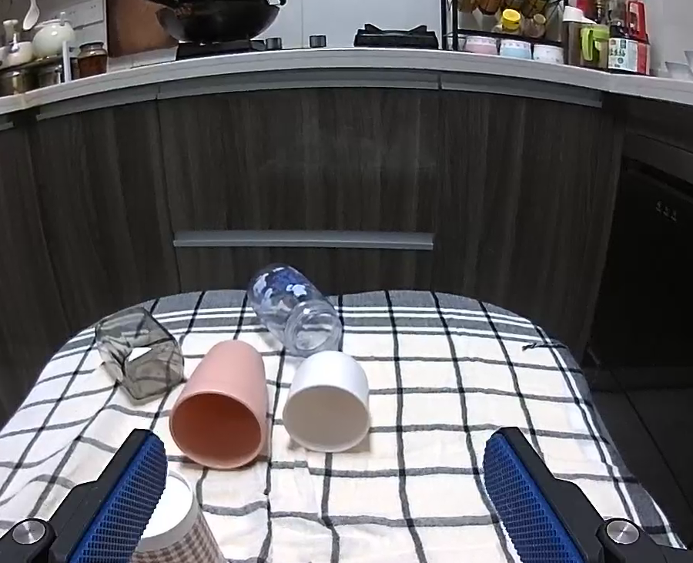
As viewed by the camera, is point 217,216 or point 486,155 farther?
point 217,216

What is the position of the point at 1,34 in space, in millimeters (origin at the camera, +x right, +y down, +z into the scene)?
(-1197, -902, 1173)

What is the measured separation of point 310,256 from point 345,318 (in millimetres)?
482

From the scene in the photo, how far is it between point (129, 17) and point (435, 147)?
1145mm

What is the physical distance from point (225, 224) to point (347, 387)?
2.455 ft

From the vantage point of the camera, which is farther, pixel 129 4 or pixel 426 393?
pixel 129 4

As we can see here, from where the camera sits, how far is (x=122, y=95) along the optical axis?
89.8 cm

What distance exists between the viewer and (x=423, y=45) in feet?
3.290

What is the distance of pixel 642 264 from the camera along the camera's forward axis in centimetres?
79.3

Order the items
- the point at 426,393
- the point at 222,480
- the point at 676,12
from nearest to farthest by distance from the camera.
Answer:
the point at 222,480 < the point at 426,393 < the point at 676,12

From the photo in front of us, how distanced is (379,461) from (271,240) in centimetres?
73.1

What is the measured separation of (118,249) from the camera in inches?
41.38

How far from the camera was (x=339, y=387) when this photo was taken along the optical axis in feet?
1.120

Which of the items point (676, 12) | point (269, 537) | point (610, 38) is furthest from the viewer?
point (610, 38)

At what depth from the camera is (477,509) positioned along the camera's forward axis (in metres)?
0.305

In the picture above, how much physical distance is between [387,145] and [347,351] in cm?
55.6

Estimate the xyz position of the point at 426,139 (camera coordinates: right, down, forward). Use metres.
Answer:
(0.161, -0.287, 0.916)

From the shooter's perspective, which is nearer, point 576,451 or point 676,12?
point 576,451

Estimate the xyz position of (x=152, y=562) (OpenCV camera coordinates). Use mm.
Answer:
(-92, 134, 184)

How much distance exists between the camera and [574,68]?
0.810 m

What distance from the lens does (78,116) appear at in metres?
0.918

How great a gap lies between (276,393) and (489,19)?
1.298m

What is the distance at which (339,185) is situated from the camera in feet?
3.168
